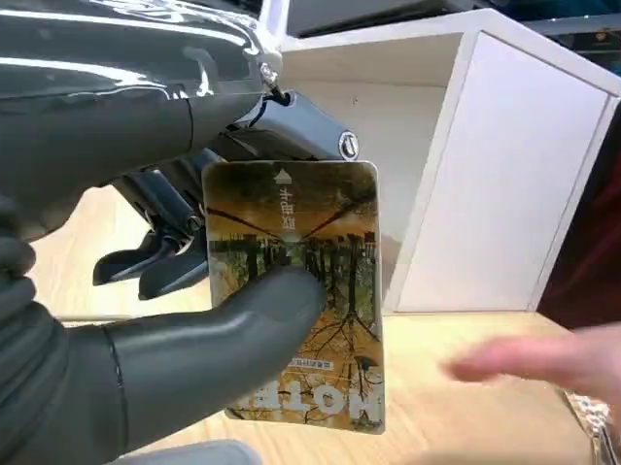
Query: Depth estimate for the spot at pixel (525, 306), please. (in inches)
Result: ~17.5 inches.
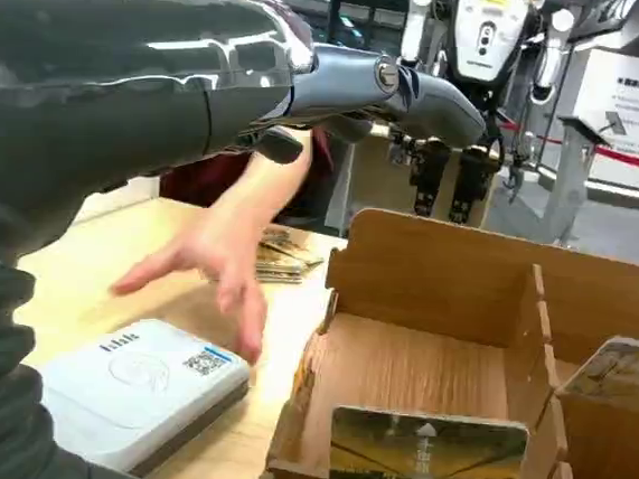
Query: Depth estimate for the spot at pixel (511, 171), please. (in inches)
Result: ~87.6 inches.
